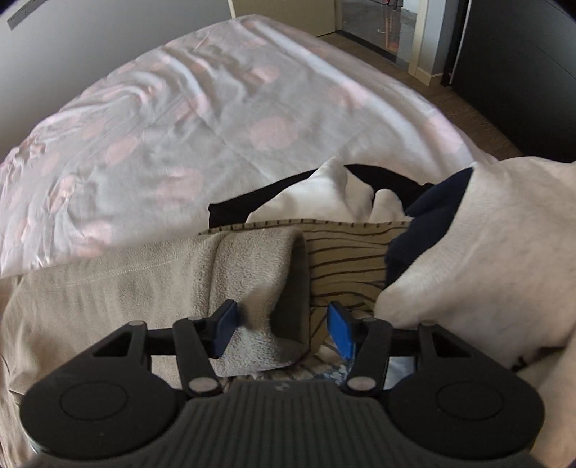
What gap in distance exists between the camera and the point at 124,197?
0.343 m

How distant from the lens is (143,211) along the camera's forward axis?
0.327 meters

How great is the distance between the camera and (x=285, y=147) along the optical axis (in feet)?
1.142

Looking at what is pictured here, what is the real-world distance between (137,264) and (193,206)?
4.31 inches

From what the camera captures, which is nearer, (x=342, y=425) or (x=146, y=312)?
(x=342, y=425)

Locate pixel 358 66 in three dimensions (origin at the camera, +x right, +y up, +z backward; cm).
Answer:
(14.8, 34.6, -43.6)

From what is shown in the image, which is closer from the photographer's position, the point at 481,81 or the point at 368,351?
the point at 368,351

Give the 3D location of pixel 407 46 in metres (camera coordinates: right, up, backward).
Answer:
(0.753, 1.181, -1.181)

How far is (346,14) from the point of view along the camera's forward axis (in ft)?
4.844

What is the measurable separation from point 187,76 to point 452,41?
1.292 metres

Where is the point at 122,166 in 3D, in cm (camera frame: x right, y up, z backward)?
(-26.3, 12.3, -37.4)

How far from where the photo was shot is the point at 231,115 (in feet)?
1.282

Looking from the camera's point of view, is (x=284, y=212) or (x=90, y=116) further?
(x=90, y=116)

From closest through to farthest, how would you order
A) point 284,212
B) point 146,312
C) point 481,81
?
point 146,312, point 284,212, point 481,81

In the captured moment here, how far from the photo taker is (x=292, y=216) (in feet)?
0.876

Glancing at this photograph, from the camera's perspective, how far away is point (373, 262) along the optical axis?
19.8cm

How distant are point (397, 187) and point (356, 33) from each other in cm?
195.0

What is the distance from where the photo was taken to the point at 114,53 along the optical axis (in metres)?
1.004

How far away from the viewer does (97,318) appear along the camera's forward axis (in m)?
0.267

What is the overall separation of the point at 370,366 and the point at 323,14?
200.5 cm

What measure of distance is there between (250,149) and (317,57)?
0.293m

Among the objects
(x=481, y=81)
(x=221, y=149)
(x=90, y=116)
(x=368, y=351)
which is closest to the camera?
(x=368, y=351)

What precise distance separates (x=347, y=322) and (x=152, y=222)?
0.294m
